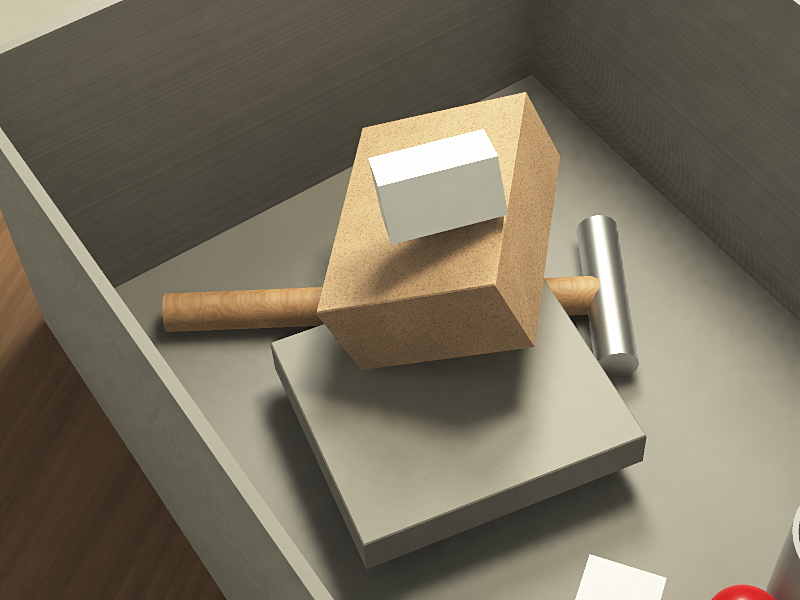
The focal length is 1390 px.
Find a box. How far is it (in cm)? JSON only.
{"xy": [448, 269], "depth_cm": 75.1}
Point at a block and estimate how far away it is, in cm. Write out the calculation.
Pixel: (438, 186)
Opposite edges: (378, 201), (499, 171)
Apparent size = √((499 - 378)² + (201 - 171)²) = 125 px
Physical size ≈ 6.6 cm
Distance from the camera = focal length × physical size / apparent size = 1390 × 6.6 / 125 = 73.4 cm
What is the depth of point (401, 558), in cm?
78.9
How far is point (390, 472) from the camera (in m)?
0.770
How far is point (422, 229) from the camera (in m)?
0.742
